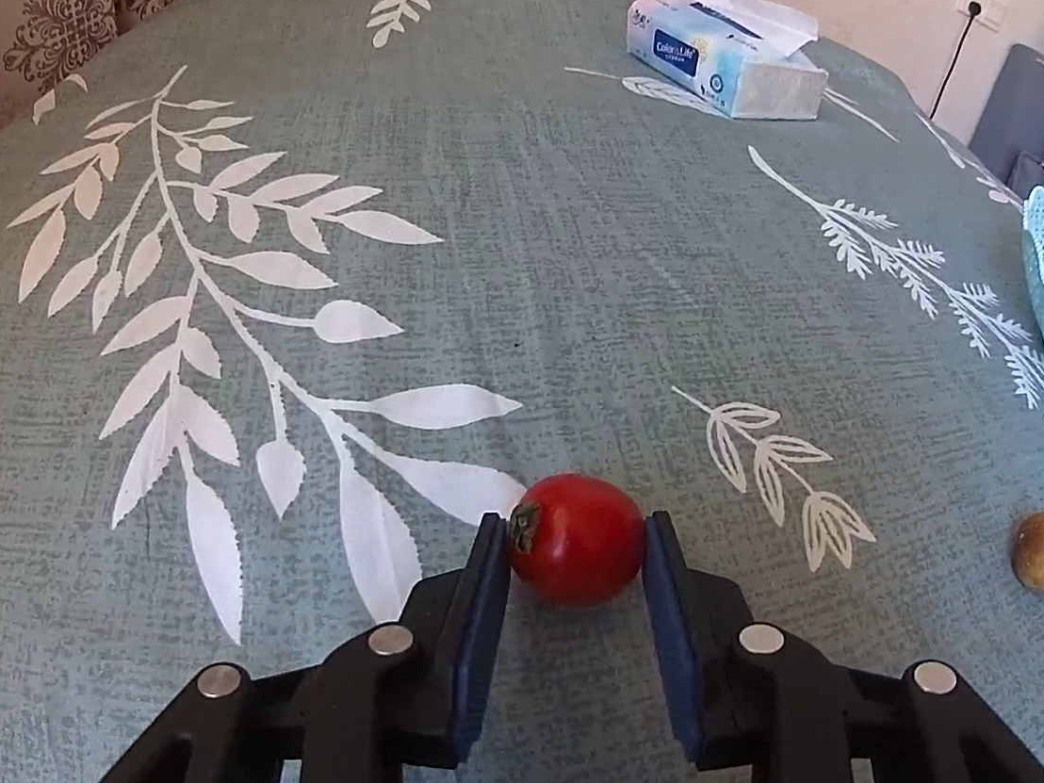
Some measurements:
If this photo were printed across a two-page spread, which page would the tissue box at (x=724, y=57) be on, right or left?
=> right
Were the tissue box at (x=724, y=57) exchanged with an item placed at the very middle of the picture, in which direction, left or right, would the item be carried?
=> right
